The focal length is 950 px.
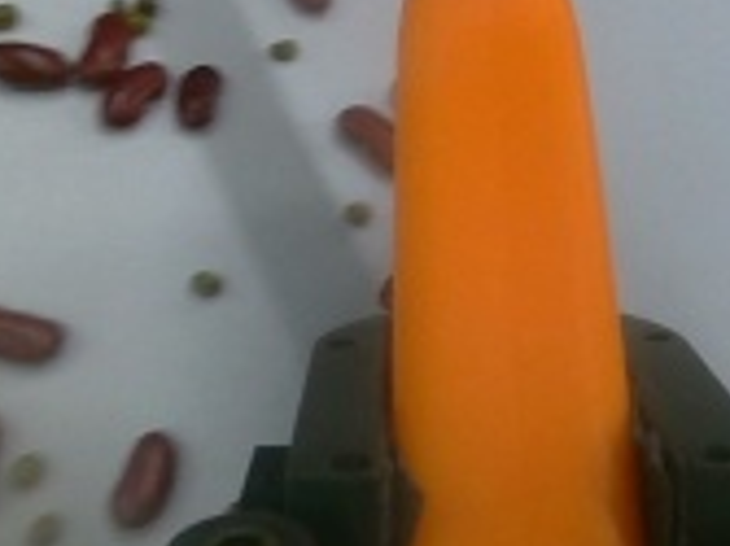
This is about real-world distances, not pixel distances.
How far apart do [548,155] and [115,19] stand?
0.393 ft

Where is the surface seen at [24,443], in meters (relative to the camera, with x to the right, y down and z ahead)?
(-0.050, 0.025, 0.140)

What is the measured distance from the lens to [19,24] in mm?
180

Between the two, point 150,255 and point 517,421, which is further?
point 150,255

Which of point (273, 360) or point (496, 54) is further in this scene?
point (273, 360)

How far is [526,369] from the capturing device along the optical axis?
0.080 m

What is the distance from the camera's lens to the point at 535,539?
7.5 cm

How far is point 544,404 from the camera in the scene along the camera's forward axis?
8.0 cm

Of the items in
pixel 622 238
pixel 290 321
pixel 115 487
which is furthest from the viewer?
pixel 622 238

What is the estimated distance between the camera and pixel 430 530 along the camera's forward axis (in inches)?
3.08

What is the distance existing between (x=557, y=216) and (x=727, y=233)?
0.119 m

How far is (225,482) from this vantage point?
0.143 meters

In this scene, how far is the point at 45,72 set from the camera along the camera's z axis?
0.171 m

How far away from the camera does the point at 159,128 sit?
17.4 cm

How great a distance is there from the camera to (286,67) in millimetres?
188

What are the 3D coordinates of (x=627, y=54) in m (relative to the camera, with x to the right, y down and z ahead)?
(0.058, -0.048, 0.209)

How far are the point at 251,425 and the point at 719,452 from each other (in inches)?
3.42

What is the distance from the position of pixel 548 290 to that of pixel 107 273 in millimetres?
95

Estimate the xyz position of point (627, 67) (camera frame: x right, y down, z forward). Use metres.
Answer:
(0.057, -0.044, 0.207)

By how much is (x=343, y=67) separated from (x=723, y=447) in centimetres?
13.2

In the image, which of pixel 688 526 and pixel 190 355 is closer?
pixel 688 526

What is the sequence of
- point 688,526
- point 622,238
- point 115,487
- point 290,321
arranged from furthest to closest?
1. point 622,238
2. point 290,321
3. point 115,487
4. point 688,526
